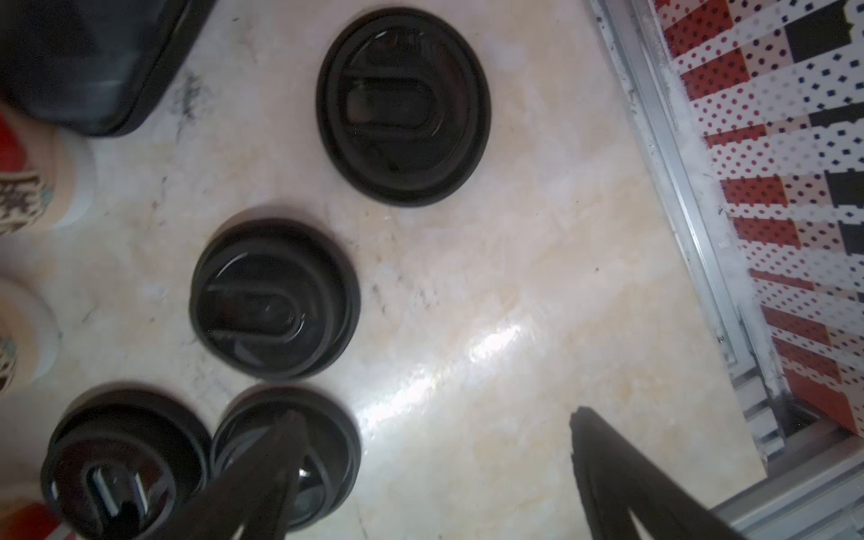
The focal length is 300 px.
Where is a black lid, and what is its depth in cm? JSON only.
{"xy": [403, 91], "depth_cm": 14.6}
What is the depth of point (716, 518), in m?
0.061
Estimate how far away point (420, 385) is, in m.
0.193
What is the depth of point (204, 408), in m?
0.186
